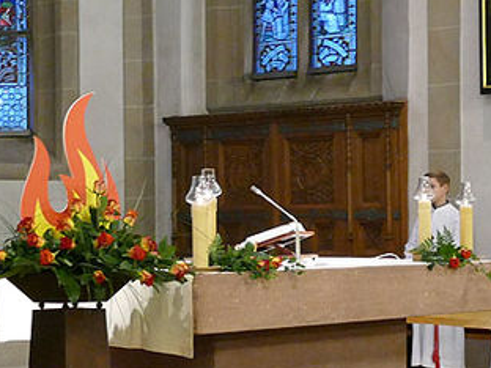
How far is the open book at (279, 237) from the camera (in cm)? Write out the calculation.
Endpoints: (243, 240), (314, 233)
True span ≈ 32.9 cm
Span in the image = √((314 − 243)² + (240 − 233)²) = 71 px
Focal length ≈ 1440 px
Distance from the camera = focal length × true span ÷ span in the image = 1440 × 32.9 ÷ 71 = 667.3 cm
